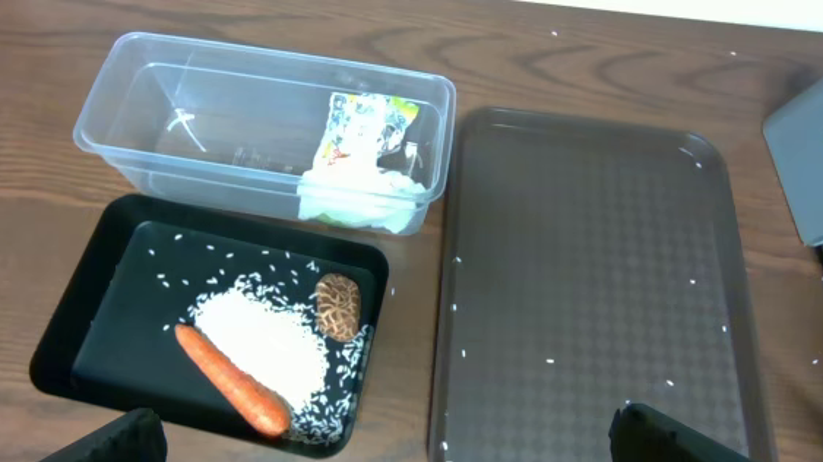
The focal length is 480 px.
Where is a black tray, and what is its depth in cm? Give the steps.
Position in the image: (111, 363)
Endpoints: (184, 424), (235, 217)
Apparent size = sqrt((235 - 184)**2 + (424 - 217)**2) = 213 px
Actual size ~ 19.0 cm
Depth = focal length * actual size / apparent size = 480 * 19.0 / 213 = 42.8 cm
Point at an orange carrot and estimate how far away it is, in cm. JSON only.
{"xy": [255, 399], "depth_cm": 39.1}
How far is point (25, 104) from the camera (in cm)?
51.9
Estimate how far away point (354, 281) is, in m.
0.458
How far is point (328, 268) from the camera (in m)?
0.463
